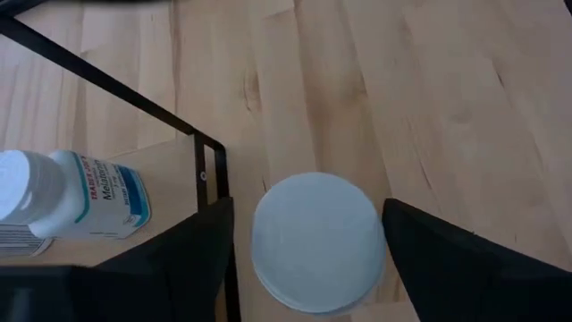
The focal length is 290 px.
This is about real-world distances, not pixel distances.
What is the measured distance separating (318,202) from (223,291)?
161 millimetres

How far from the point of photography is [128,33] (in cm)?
34.8

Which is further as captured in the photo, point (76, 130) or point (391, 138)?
point (76, 130)

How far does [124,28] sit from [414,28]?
33.1 cm

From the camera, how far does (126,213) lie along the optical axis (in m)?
0.191

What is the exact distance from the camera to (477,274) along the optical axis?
6.3 centimetres

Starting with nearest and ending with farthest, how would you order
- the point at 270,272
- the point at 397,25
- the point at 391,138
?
the point at 270,272
the point at 391,138
the point at 397,25

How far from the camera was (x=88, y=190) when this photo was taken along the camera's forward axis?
172 mm

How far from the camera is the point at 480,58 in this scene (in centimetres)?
21.8

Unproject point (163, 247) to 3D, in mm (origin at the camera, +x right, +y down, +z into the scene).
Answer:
(-29, 19, 66)

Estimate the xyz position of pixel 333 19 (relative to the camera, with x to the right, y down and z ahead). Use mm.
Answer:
(42, -133, 266)

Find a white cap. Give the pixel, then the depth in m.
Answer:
(312, 241), 0.103 m

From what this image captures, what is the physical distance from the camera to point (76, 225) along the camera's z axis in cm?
16.5

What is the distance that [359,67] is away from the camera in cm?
24.6

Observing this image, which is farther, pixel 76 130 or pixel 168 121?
pixel 76 130

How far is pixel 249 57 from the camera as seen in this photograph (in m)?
0.283

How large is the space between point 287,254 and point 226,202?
1.11 inches

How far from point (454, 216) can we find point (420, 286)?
5.37 inches
